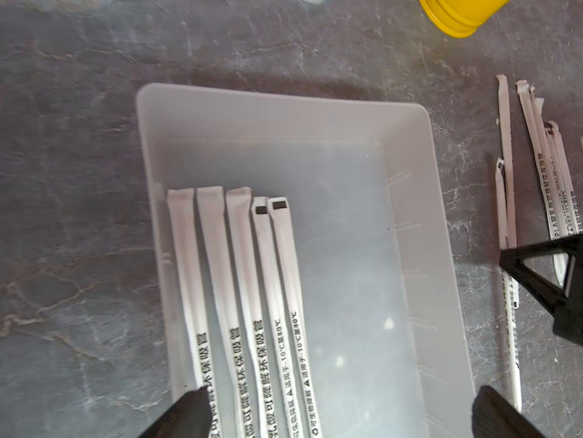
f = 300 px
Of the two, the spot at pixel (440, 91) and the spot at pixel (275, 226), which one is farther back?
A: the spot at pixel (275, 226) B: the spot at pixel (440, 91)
B
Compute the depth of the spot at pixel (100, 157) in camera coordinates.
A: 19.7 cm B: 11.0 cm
A
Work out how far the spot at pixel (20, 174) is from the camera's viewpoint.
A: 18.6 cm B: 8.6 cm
A
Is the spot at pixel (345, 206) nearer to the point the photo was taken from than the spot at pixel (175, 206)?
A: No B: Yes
A
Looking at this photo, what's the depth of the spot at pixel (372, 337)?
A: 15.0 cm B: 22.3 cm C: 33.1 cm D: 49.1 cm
B
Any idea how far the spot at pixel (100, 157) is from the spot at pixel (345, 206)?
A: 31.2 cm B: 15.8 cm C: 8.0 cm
B
